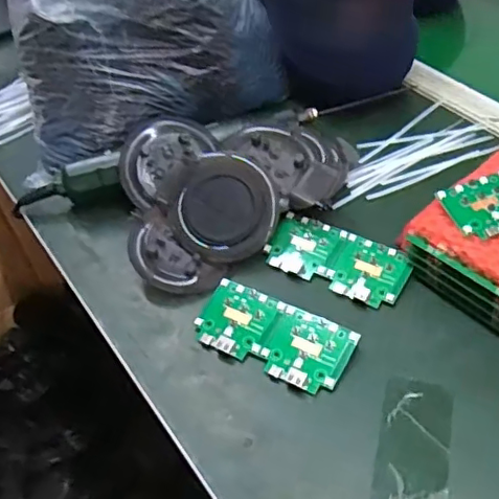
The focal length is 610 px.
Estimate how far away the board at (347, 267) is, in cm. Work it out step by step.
Endpoints: (273, 236), (404, 287)
Actual size ≈ 11.1 cm
Size in pixels = sqrt((404 - 273)^2 + (287 - 236)^2) = 141 px
Depth = focal length * actual size / size in pixels = 610 * 11.1 / 141 = 48.0 cm
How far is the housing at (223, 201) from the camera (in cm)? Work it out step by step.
Endpoints: (223, 152), (223, 265)
Actual size ≈ 9.2 cm
Size in pixels = 265 - 152 = 113 px
Depth = focal length * actual size / size in pixels = 610 * 9.2 / 113 = 49.7 cm
